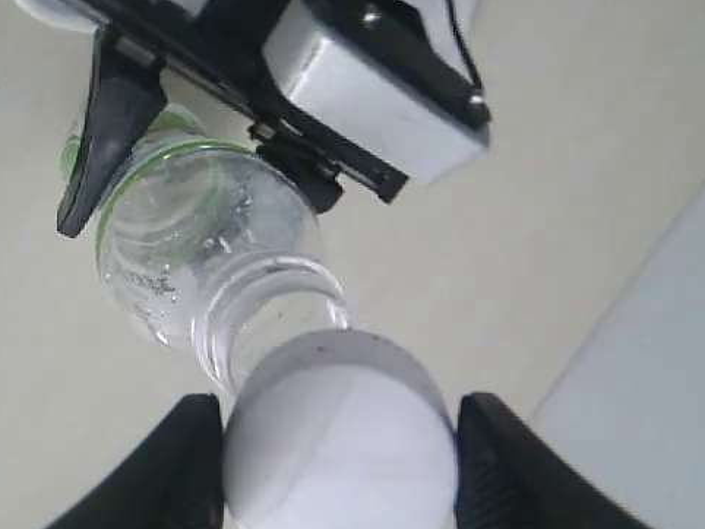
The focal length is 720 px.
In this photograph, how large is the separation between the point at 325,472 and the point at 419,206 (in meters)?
0.385

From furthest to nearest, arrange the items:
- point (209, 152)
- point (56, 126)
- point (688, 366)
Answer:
point (688, 366) → point (56, 126) → point (209, 152)

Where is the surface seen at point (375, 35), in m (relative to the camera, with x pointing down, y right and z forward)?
(-0.062, 0.006, 0.193)

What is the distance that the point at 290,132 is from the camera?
0.269 metres

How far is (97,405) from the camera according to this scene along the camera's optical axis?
1.293ft

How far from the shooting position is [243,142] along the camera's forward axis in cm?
38.9

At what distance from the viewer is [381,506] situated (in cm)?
8.3

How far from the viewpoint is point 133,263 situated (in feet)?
0.683

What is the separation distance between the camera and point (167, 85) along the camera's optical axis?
1.179 ft

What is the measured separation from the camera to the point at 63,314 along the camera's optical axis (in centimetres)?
36.9

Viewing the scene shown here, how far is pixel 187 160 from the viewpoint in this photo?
0.214 metres

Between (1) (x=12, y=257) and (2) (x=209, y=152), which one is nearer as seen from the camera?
(2) (x=209, y=152)

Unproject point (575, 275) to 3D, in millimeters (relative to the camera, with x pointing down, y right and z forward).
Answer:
(8, 172, 565)

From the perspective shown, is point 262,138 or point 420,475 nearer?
point 420,475

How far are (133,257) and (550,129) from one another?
0.369 m

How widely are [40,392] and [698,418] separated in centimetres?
41.6

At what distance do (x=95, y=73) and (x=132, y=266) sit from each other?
0.246 feet

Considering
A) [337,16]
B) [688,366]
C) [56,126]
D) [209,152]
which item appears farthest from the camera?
[688,366]

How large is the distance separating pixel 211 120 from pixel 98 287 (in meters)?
0.105

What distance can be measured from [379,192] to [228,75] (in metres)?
0.085

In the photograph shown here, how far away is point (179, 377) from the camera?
1.362 ft

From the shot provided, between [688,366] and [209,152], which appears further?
[688,366]

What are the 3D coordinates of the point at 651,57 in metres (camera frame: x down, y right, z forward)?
(-0.151, 0.218, 0.533)
